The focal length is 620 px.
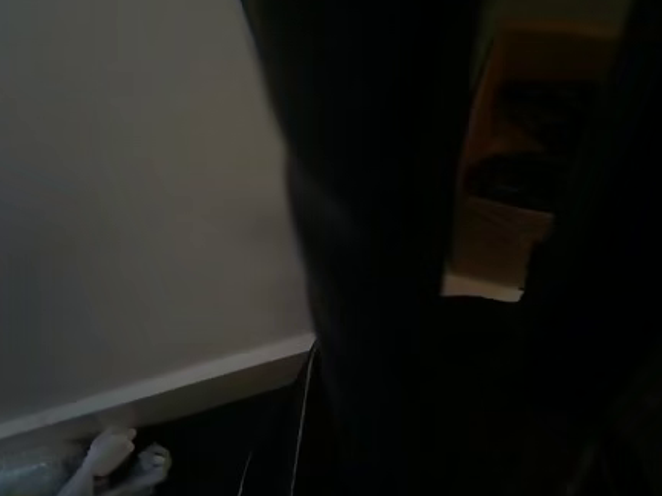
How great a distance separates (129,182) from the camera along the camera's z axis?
0.427m

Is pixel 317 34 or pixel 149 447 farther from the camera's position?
pixel 149 447

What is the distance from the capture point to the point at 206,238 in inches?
19.44

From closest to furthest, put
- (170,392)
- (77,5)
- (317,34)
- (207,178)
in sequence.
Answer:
1. (317,34)
2. (77,5)
3. (207,178)
4. (170,392)

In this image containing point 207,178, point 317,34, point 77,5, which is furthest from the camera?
point 207,178

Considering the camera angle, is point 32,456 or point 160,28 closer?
point 160,28

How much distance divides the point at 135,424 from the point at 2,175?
0.415 meters

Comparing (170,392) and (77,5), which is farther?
(170,392)

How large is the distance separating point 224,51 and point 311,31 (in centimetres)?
30.9

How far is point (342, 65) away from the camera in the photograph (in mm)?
66

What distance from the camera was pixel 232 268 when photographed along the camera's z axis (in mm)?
535

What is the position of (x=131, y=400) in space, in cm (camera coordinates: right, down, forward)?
(-21.5, 16.4, 68.1)

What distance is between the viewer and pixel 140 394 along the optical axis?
2.231 ft

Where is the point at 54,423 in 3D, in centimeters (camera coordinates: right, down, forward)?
(-29.6, 18.8, 68.3)

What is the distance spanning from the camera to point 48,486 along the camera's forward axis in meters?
0.692

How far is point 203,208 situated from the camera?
1.523ft

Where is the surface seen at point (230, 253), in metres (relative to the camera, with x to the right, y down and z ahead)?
(-0.083, 0.004, 0.516)

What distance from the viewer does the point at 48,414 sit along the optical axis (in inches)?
26.76

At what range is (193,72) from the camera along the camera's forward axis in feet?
1.194

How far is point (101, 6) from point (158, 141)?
0.100 m

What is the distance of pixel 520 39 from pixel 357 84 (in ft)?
2.547

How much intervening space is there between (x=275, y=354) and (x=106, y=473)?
0.748ft

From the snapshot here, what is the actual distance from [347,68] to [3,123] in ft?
1.180
